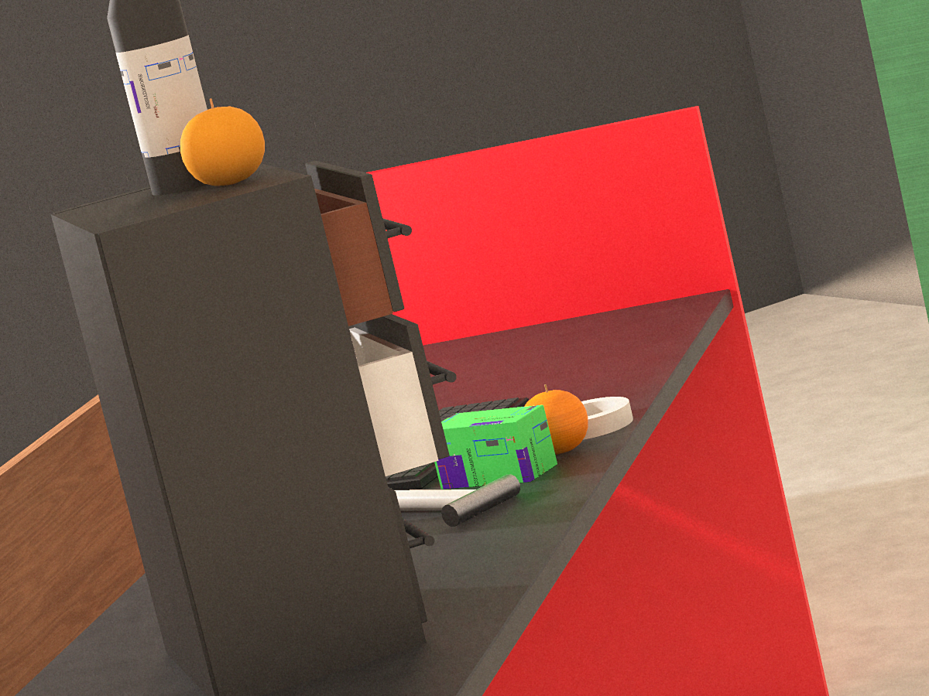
1. 1 m — is the spot at pixel (232, 660) closer than that to the camera? Write 1 for yes and 0 for no.
0
2. Give me the depth of the box at (495, 447). I need it in m.
3.68
3. Estimate how far from the lens the spot at pixel (179, 415) is. I need it in m.
3.01
4. For this photo, is the spot at pixel (188, 440) or the spot at pixel (602, 431) closer to the camera?
spot at pixel (188, 440)
5. the depth at the spot at pixel (145, 412)? I need it in m.
3.00
